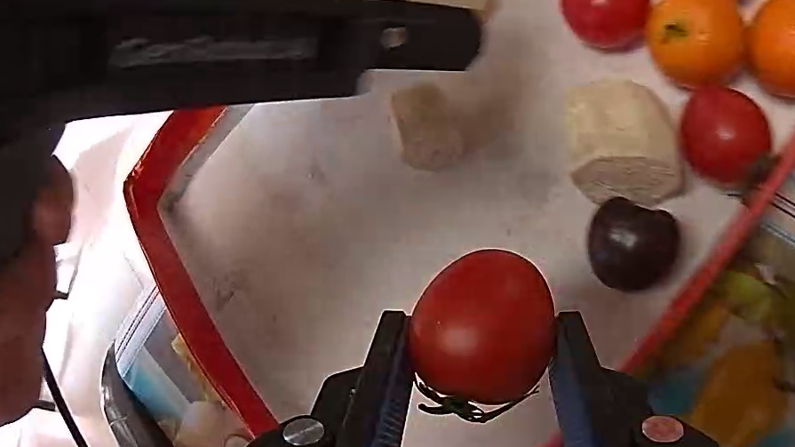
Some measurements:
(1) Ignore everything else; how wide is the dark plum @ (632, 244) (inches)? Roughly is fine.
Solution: 1 in.
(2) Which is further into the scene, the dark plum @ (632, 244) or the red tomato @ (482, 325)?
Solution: The dark plum.
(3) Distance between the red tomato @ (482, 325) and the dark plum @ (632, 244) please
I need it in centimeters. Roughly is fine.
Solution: 6 cm.
